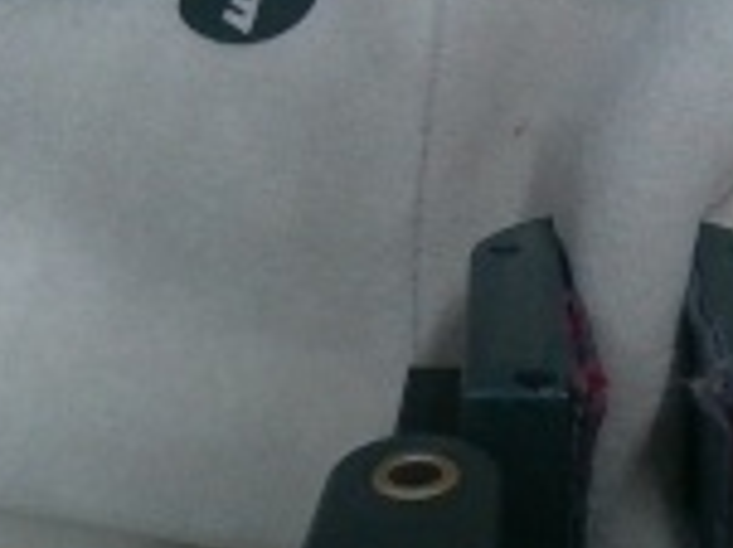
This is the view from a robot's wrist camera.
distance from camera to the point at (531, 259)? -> Roughly 0.096 m from the viewpoint.
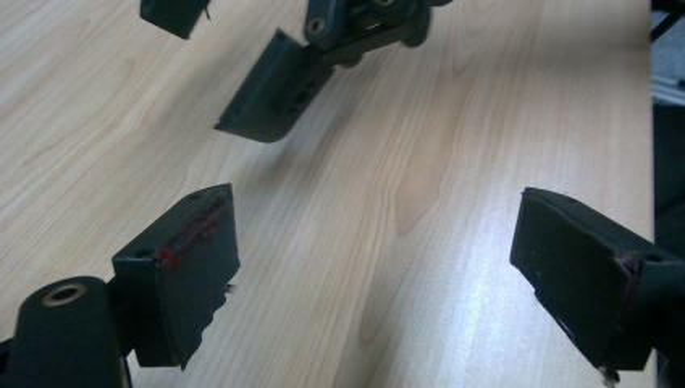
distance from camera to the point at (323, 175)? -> Roughly 0.207 m from the viewpoint.
